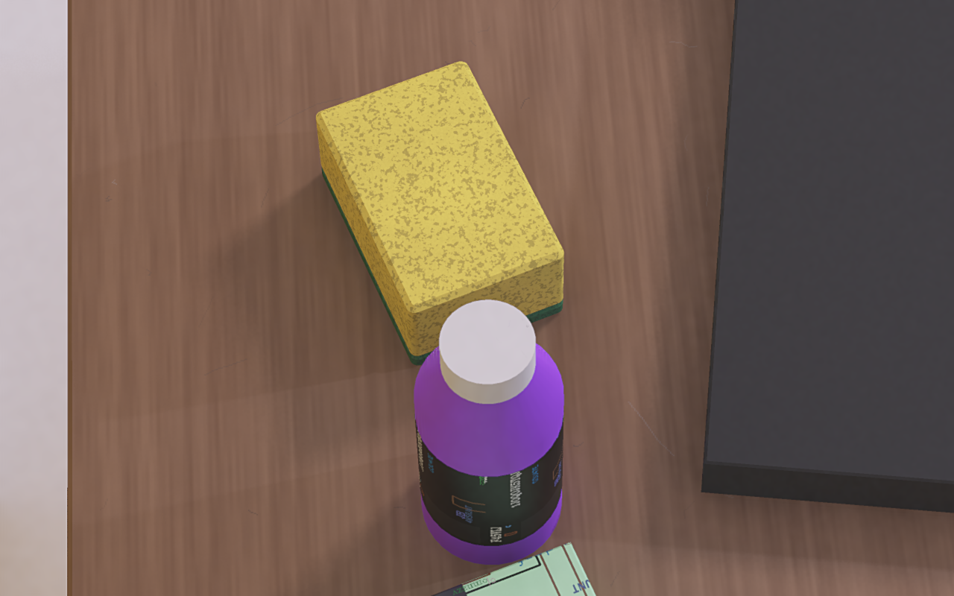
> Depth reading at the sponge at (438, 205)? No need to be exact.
103 cm
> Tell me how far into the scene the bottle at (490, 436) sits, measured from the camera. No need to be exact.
93 cm
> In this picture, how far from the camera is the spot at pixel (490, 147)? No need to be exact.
104 cm
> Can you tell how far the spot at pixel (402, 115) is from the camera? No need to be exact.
105 cm
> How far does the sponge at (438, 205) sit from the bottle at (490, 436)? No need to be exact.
12 cm
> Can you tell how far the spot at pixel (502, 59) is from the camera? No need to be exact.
111 cm
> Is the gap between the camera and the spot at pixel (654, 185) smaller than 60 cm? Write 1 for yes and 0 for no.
0
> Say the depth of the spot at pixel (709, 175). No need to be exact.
108 cm
